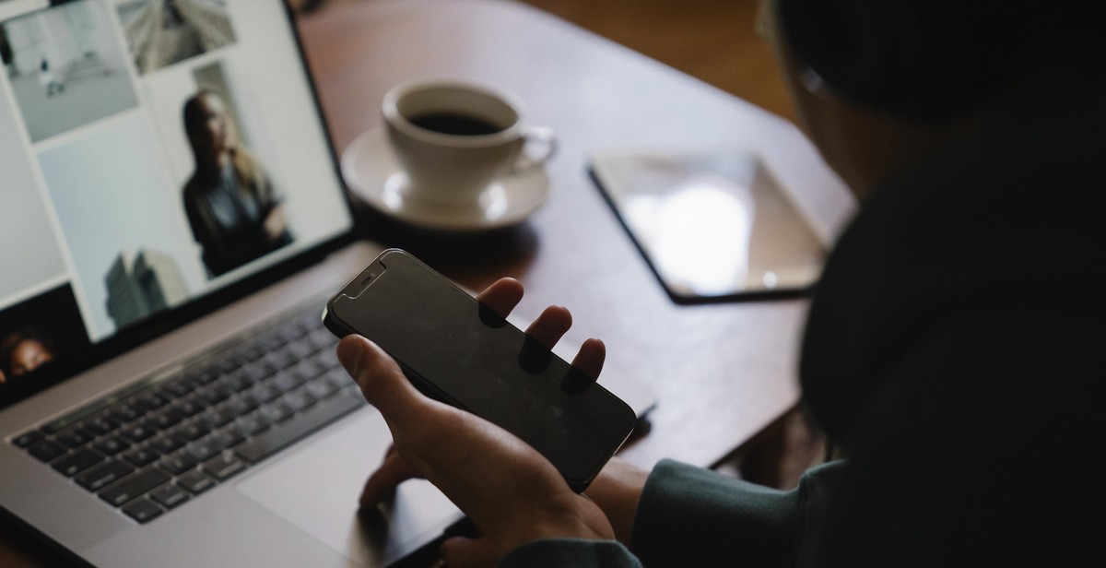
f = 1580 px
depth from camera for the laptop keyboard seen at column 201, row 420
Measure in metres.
0.872 metres
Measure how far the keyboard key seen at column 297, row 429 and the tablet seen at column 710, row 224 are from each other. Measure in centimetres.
35.7 centimetres
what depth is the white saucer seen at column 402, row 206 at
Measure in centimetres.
104.7 centimetres
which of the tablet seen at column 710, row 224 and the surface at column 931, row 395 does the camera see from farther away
the tablet seen at column 710, row 224
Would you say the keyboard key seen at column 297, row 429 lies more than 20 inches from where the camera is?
yes
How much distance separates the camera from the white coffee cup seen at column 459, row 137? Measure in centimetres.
103.4 centimetres
